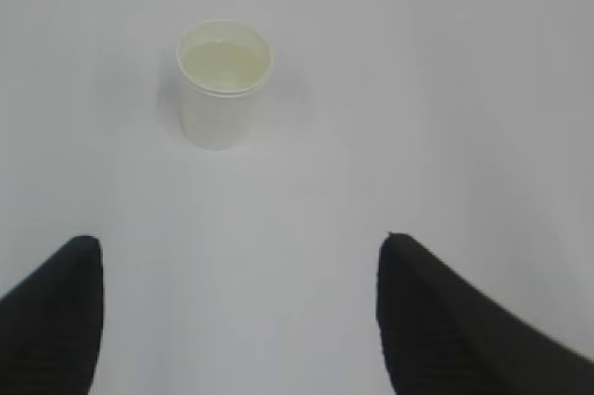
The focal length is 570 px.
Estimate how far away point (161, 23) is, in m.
0.545
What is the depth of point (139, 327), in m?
0.373
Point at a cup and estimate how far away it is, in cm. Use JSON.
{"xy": [223, 57], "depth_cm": 44.6}
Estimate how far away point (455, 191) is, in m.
0.460
